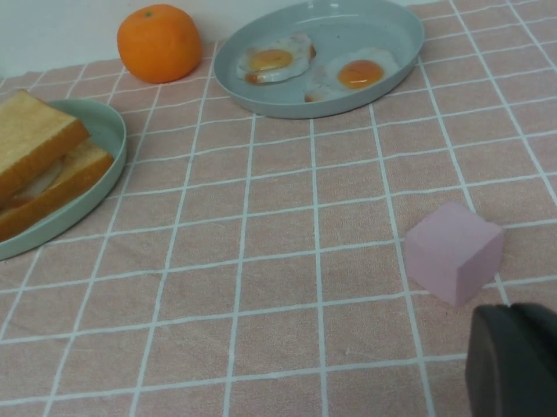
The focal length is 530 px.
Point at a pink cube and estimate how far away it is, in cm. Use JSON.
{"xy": [454, 248], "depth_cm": 25.6}
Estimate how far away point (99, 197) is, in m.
0.38
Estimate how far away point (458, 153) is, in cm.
36.0
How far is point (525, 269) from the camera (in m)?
0.28
